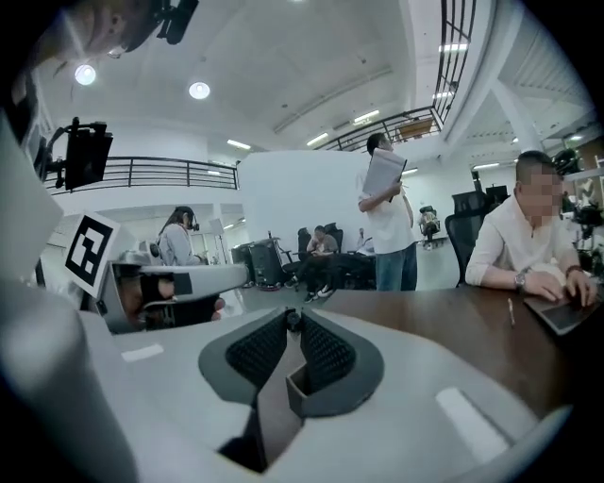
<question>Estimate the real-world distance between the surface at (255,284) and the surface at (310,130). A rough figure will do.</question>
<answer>About 6.9 metres</answer>
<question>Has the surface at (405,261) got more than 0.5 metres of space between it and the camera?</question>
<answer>Yes</answer>
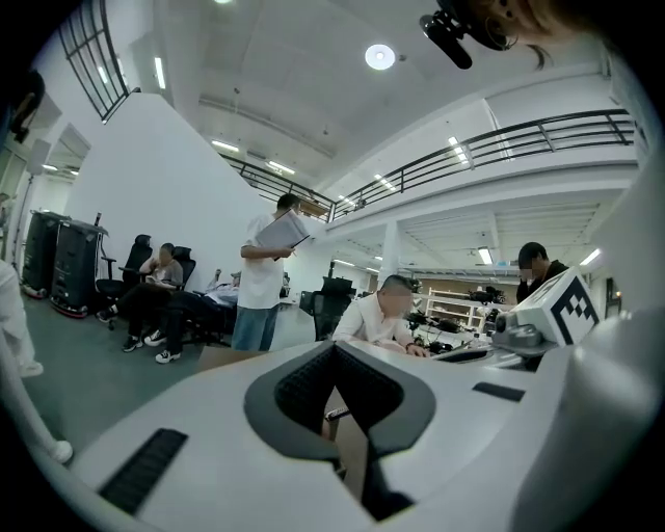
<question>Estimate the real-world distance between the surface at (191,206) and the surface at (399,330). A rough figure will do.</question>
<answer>About 2.9 metres</answer>
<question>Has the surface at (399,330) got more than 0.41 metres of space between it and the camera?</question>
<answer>Yes</answer>
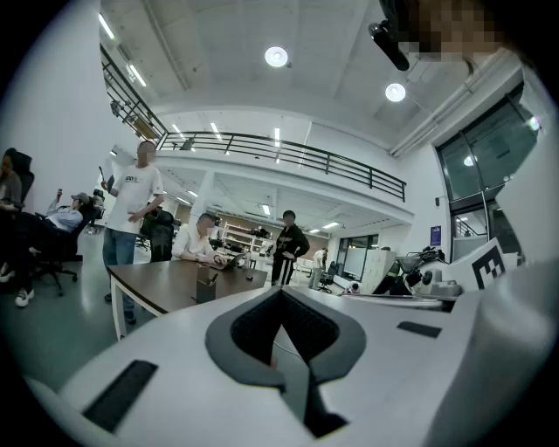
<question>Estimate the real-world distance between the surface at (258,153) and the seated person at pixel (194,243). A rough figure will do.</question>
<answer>About 2.8 metres</answer>
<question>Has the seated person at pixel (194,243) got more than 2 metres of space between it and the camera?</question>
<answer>No</answer>
